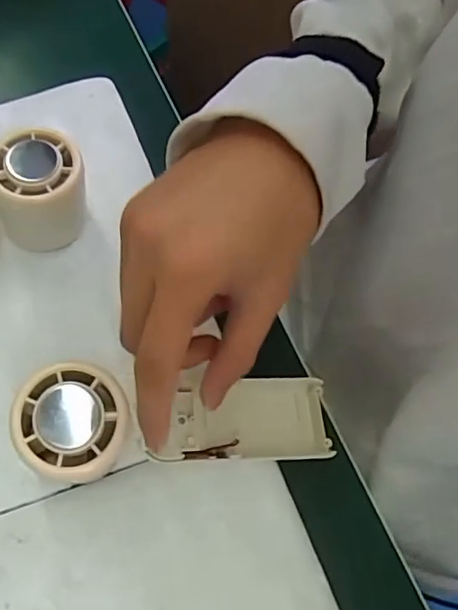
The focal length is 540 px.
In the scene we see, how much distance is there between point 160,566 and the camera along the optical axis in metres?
0.276

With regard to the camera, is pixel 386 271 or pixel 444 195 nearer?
pixel 444 195

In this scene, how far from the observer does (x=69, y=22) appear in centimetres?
43.4

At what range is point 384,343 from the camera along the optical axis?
1.136 ft

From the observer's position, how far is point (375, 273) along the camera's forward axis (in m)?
0.334

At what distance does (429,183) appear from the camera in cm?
27.6

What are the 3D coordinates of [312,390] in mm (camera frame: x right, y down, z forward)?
(43, 49, 319)

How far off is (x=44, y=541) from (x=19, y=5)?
412 millimetres

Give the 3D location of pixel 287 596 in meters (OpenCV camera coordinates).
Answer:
(0.025, 0.144, 0.277)

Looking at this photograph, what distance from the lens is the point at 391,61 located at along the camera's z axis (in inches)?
11.73

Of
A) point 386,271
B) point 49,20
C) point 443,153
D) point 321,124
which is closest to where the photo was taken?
point 321,124

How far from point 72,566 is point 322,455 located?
143 mm

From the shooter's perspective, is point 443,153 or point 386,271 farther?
point 386,271

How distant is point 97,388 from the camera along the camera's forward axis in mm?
252

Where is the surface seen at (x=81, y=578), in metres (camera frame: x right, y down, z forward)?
(-0.077, 0.140, 0.268)

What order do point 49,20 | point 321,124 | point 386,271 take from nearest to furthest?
point 321,124, point 386,271, point 49,20

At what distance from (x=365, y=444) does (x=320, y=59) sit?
235 millimetres

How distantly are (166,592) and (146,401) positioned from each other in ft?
0.363

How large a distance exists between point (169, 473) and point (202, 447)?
0.024 metres

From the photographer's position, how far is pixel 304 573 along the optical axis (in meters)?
0.282

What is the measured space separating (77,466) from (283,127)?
174mm

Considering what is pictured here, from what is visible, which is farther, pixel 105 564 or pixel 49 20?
pixel 49 20

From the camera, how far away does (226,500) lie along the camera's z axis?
0.946ft
